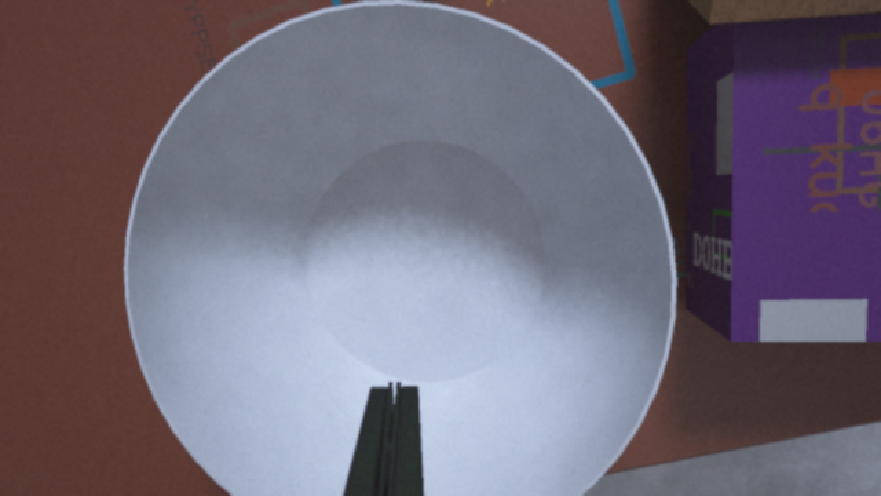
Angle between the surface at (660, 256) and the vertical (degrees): 7
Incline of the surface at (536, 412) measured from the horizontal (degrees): 60
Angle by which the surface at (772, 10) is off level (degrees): 30
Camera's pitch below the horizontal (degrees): 80
